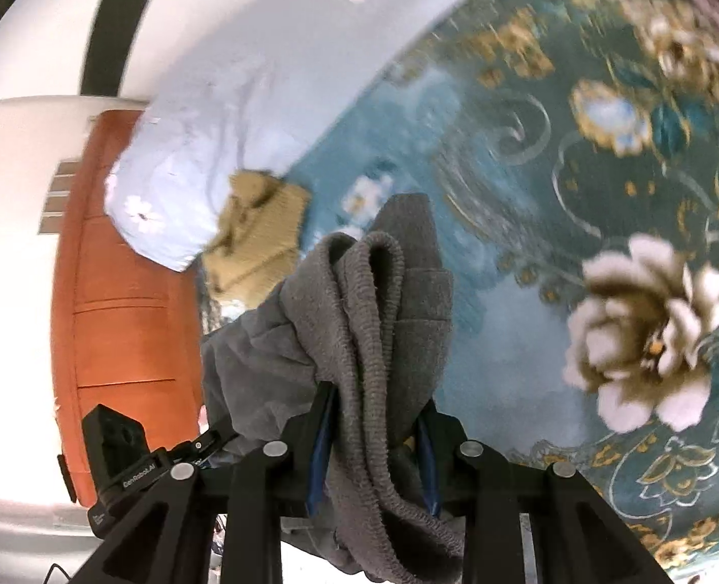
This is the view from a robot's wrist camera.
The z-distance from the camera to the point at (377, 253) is 5 inches.
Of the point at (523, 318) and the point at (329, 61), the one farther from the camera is the point at (329, 61).
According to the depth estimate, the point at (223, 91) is 25 inches from the camera.
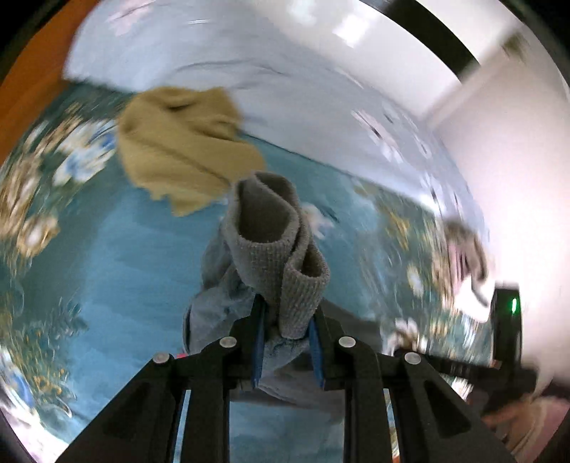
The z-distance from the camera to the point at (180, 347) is 11 inches.
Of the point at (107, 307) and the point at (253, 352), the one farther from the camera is the point at (107, 307).
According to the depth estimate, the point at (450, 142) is 47 inches from the camera.
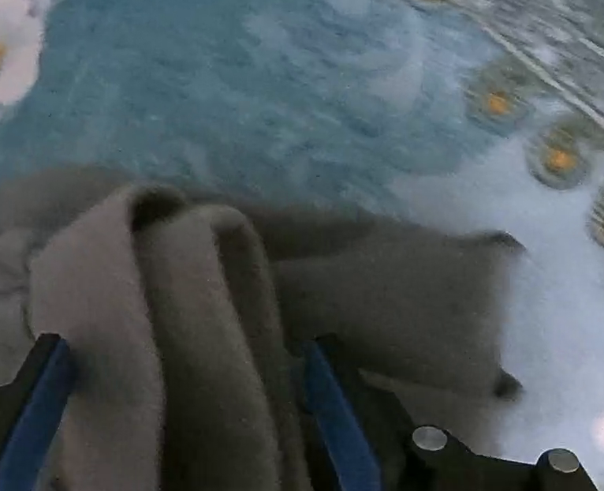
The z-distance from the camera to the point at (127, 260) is 4 inches.
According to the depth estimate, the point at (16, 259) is 6 inches from the camera.
